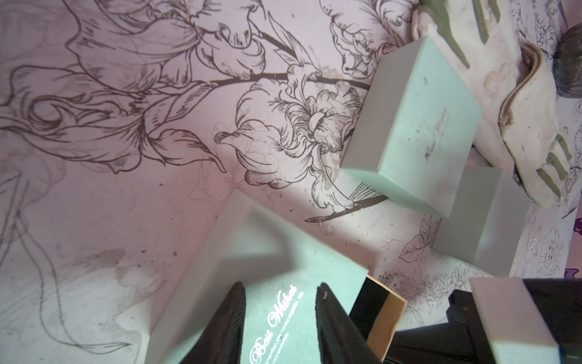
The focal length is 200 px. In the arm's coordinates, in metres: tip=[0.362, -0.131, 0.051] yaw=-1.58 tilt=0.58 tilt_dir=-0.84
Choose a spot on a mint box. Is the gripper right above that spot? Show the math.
Mint box: pixel (407, 153)
Spot straight below the gripper: (274, 285)
Gap right in the picture ≈ 0.095 m
Gap up in the picture ≈ 0.062 m
Picture right, in the arm's axes = (cos(yaw), sin(yaw)) = (cos(-1.58), sin(-1.58)) = (-0.009, -1.000)
Picture up, in the arm's axes = (-sin(yaw), cos(yaw)) = (1.000, -0.009)
Move = gap right × picture right + gap up × picture up = 0.095 × (-0.009, -1.000) + 0.062 × (1.000, -0.009) = (0.061, -0.096) m
New position = tip + move = (0.362, -0.131) + (0.061, -0.096) = (0.423, -0.227) m
Length of the move = √(0.061² + (-0.096)²) = 0.114 m
Lined up (within 0.02 m)? 0.114 ≥ 0.02, so no
